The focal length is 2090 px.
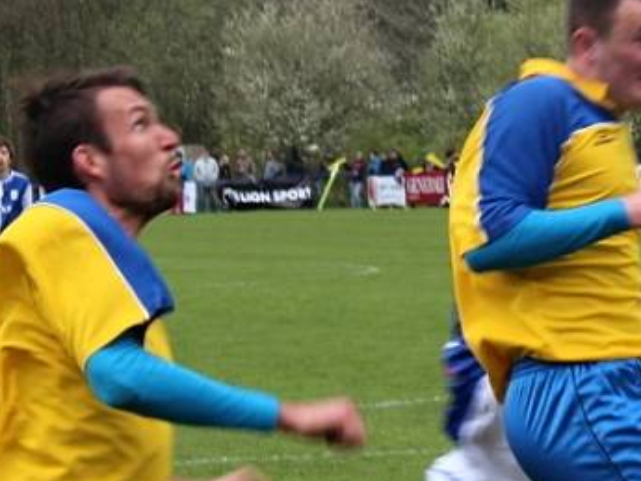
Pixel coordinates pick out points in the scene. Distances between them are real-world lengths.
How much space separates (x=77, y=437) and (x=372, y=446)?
7708 millimetres

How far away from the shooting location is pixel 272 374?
597 inches

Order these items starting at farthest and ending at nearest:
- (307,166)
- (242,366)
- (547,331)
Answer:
(307,166), (242,366), (547,331)

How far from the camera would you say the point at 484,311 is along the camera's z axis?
5093 mm

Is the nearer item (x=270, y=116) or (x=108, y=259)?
(x=108, y=259)

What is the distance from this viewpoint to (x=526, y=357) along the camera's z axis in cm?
501

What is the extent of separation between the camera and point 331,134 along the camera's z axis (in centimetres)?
5606

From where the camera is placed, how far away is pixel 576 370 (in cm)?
494

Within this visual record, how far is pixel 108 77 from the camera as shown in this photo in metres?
4.07

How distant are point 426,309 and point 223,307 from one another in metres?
2.13

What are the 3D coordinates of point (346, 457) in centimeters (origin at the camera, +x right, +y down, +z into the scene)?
(14, 116, 1117)

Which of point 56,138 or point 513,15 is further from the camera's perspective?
point 513,15

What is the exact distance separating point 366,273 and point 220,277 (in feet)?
5.74

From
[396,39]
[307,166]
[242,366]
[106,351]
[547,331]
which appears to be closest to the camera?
[106,351]

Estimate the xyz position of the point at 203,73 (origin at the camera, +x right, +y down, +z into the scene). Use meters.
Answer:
(-3.16, -4.52, 56.31)

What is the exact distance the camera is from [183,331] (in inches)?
726

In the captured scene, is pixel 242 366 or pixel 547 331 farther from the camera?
pixel 242 366

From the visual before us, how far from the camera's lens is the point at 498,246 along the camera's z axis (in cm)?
489

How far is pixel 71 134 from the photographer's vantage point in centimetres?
402

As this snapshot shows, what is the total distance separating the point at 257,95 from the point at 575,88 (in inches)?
1967

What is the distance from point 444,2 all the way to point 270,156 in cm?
1202

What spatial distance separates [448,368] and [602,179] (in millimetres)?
734

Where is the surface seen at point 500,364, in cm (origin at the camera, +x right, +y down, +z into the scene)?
(43, 30, 506)
